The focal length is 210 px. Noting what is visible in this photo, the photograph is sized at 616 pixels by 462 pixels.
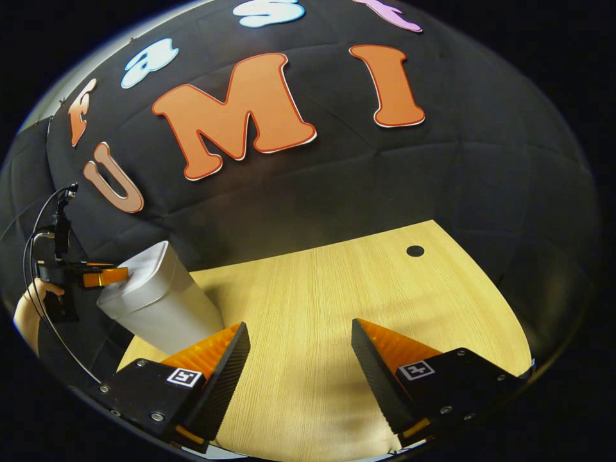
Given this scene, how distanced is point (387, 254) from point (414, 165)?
30.6cm

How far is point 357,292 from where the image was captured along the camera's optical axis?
488 millimetres

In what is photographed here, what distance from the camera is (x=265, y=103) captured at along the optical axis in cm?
39.7

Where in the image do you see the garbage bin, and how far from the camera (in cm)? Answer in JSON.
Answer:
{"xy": [163, 308], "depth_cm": 31.2}

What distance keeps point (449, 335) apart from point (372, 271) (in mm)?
291

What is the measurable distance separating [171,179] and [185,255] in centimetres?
33.4

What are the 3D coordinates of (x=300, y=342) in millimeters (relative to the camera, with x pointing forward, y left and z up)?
(395, 12, -276)

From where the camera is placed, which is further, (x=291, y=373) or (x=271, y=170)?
(x=271, y=170)

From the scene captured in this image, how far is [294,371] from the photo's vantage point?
0.33m

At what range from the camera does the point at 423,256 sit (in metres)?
0.53

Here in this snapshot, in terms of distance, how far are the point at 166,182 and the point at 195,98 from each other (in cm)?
28.9

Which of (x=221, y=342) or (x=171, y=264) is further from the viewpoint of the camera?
(x=171, y=264)

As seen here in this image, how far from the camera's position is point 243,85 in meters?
0.36

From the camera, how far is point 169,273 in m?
0.33

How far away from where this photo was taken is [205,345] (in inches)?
3.94

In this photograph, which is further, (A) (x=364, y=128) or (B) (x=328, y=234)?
(B) (x=328, y=234)

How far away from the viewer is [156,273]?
0.969 feet

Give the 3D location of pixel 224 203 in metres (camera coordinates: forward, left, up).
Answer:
(0.558, 0.237, 0.090)
